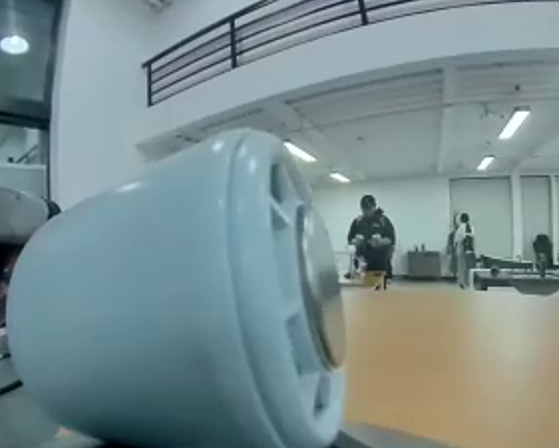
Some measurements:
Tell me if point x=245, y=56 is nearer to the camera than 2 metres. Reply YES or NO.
NO.

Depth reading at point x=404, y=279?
5.16 metres.

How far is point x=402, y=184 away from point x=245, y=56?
3.47 metres.

